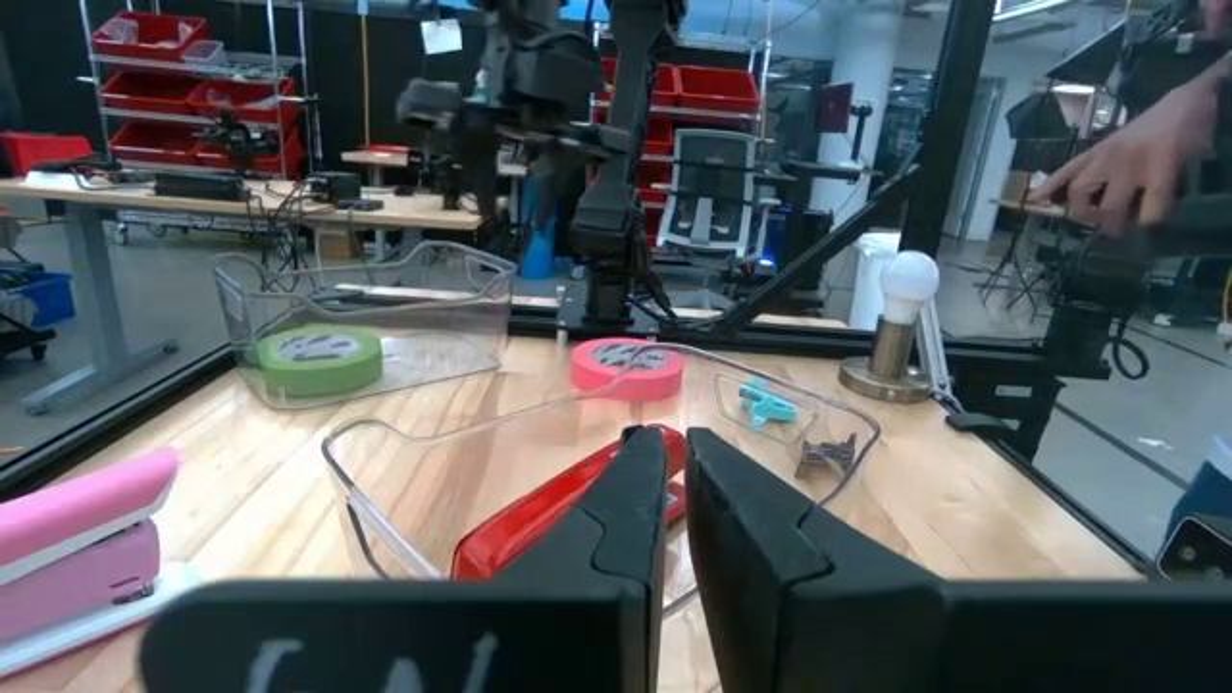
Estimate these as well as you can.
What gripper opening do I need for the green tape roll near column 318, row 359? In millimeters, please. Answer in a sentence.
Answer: The span of the green tape roll near column 318, row 359 from edge to edge is 62 mm.
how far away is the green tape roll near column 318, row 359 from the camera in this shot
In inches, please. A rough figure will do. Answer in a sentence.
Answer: In camera coordinates, the green tape roll near column 318, row 359 has a depth of 22 in.
